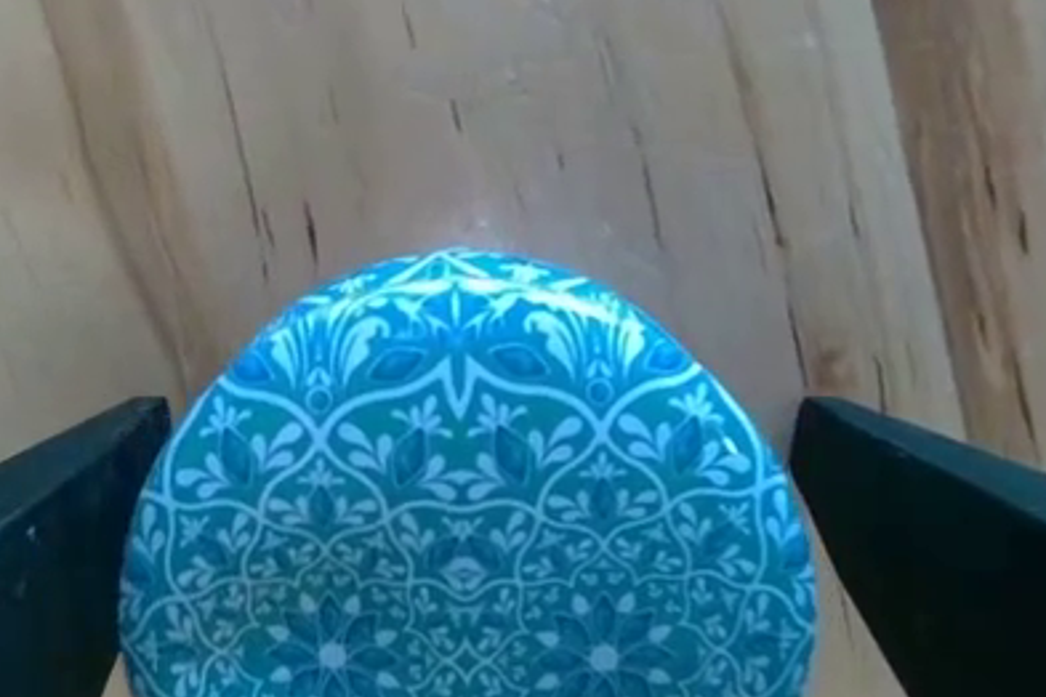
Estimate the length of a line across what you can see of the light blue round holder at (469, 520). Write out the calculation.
True span ≈ 5.8 cm
Opposite edges: (139, 504), (797, 504)
Apparent span = 797 - 139 = 658 px
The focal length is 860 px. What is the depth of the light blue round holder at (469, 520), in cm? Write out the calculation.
Distance = focal length · true span / apparent span = 860 · 5.8 / 658 = 7.6 cm
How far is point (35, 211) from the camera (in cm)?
10.5
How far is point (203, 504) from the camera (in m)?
0.075
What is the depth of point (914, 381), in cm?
10.2
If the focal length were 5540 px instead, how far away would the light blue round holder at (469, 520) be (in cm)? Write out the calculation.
Distance = focal length · true span / apparent span = 5540 · 5.8 / 658 = 48.8 cm
